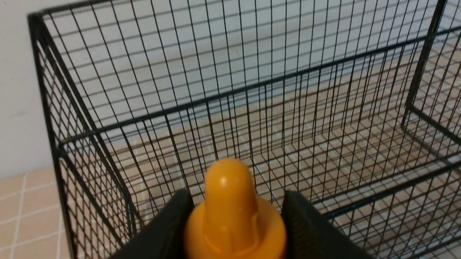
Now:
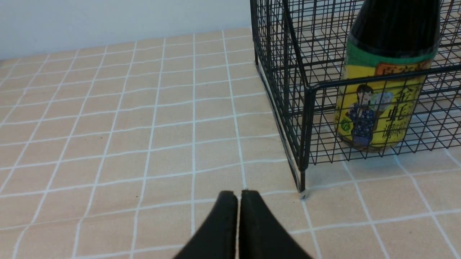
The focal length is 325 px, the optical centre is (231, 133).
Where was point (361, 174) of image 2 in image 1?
out of view
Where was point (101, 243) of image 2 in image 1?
out of view
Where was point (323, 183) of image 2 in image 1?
out of view
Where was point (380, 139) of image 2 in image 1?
out of view
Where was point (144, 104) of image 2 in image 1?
out of view
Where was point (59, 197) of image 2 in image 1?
out of view
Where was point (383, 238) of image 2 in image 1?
out of view
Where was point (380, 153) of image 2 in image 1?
out of view
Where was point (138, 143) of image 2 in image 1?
out of view
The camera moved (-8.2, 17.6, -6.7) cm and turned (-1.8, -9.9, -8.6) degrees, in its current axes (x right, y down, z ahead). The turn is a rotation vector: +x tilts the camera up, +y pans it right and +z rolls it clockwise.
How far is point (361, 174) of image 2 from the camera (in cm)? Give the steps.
Match in image 1: out of view, so can't triangulate
Estimated depth ≈ 31.2 cm
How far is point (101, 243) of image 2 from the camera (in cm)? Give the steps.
Match in image 1: out of view, so can't triangulate
Estimated depth ≈ 28.0 cm
